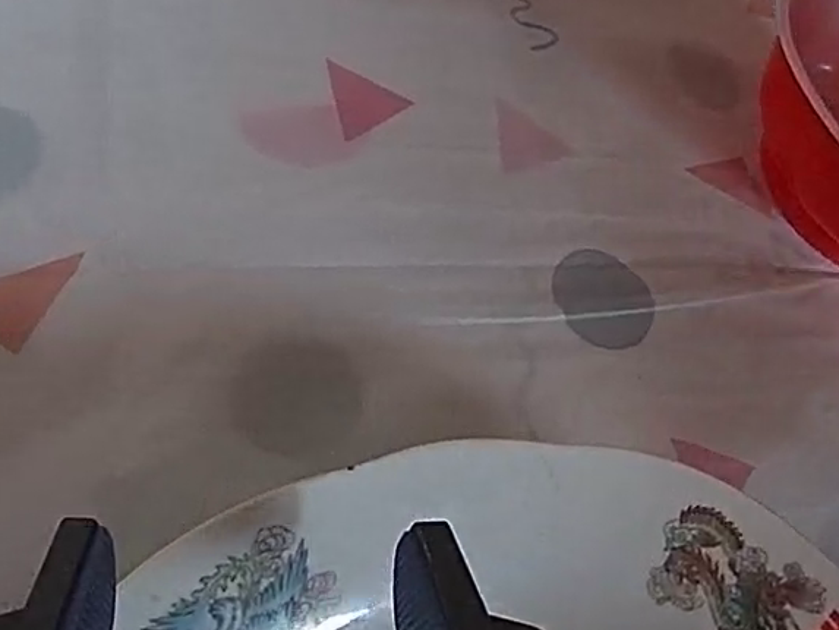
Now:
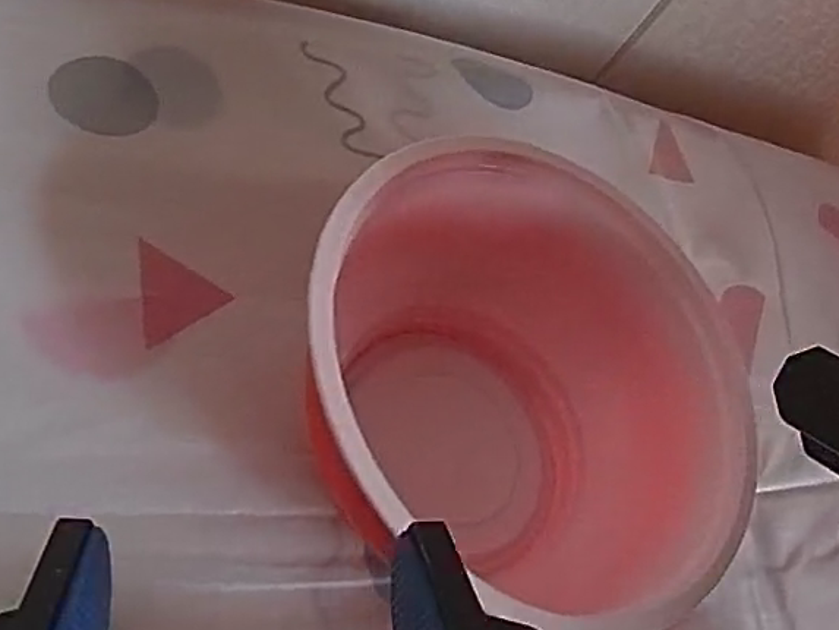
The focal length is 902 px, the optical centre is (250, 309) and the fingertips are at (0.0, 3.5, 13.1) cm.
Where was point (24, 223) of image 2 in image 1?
[227, 55]
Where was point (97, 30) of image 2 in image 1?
out of view
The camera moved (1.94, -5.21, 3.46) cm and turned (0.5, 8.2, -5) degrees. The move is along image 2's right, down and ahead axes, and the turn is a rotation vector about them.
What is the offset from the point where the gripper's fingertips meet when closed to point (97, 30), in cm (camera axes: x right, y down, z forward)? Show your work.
Match in image 1: out of view, so can't triangulate
Depth by eye ~ 25.3 cm
Right of the camera ~ -4.5 cm
Down from the camera ~ -8.2 cm
From the fingertips = (right, down, depth) - fingertips = (-4.5, -8.2, 25.3) - (0.0, 3.5, 13.1) = (-4.5, -11.7, 12.2) cm
Would the fingertips close on that exact spot? no
